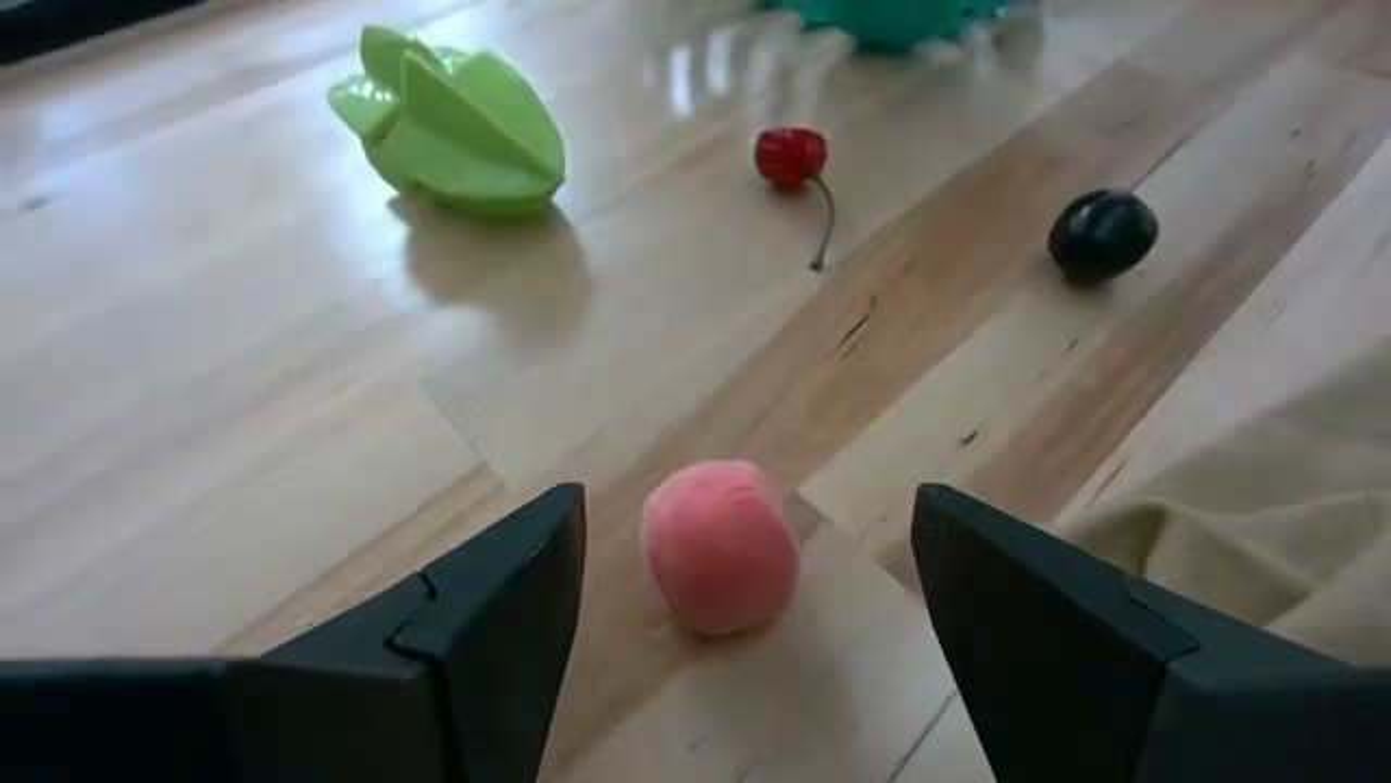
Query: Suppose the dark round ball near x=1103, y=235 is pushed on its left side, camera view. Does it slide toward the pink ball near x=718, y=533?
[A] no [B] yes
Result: A
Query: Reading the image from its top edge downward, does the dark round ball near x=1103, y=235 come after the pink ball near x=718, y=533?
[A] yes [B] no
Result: B
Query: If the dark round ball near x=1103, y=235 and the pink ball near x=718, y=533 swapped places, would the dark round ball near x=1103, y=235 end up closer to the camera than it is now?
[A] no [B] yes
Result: B
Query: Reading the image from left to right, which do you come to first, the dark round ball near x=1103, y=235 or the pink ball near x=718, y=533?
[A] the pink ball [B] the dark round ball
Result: A
